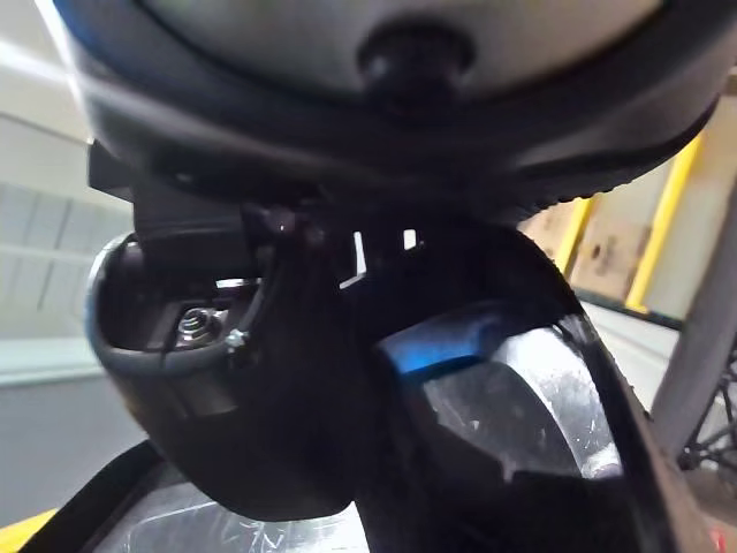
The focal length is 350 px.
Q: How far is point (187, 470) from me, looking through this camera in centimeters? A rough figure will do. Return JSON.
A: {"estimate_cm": 7}
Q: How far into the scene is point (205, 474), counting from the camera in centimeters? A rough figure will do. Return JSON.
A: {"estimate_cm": 7}
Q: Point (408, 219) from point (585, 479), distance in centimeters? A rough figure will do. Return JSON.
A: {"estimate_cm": 7}
